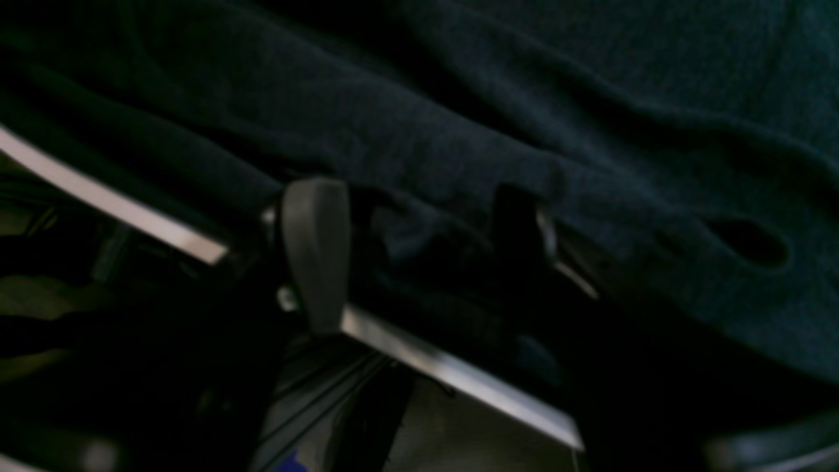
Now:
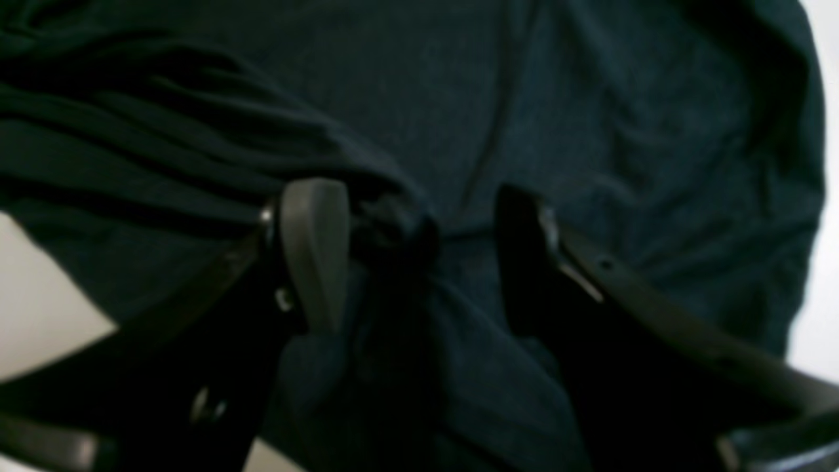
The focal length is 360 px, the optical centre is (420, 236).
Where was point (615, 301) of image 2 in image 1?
on the gripper
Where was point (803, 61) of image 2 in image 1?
out of view
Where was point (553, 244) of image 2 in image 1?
on the gripper
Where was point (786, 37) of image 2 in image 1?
out of view
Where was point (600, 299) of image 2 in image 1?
on the gripper
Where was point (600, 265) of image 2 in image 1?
on the gripper
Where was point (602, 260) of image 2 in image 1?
on the gripper
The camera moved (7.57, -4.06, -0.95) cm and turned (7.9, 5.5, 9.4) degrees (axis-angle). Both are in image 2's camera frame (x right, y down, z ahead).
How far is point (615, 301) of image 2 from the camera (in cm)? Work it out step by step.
In image 1: it moves with the camera, so can't triangulate
Estimated depth ≈ 6.4 cm
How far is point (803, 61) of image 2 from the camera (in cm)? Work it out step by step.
In image 1: out of view, so can't triangulate
Estimated depth ≈ 15.0 cm
